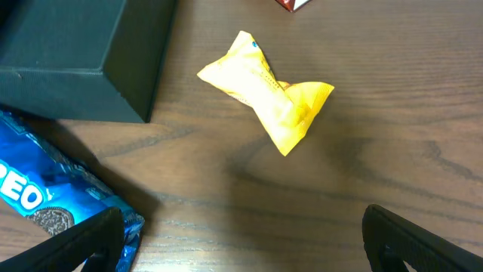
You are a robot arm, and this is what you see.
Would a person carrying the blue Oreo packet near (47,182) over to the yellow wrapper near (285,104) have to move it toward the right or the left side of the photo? right
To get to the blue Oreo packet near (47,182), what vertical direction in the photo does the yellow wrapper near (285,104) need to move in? down
